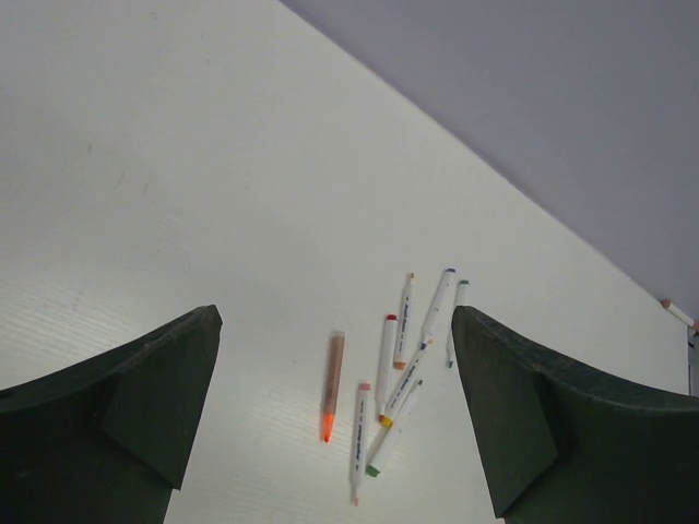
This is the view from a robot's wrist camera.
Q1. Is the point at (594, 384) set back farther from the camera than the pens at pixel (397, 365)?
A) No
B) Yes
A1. A

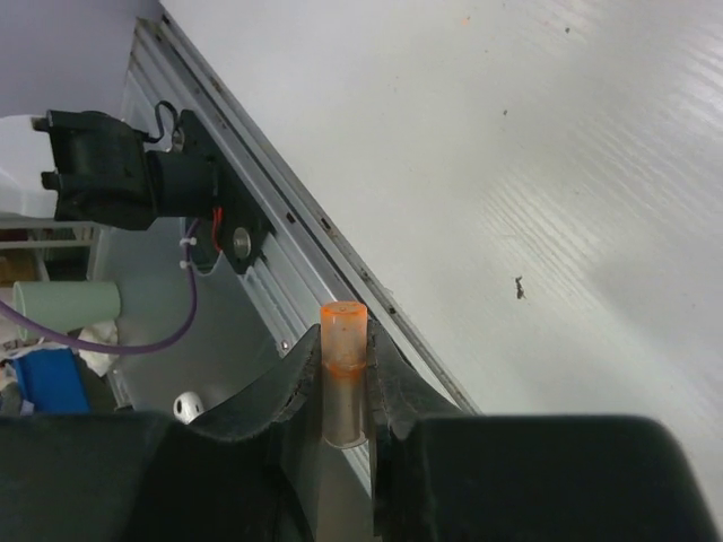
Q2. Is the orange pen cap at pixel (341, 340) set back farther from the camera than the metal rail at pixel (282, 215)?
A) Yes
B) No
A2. B

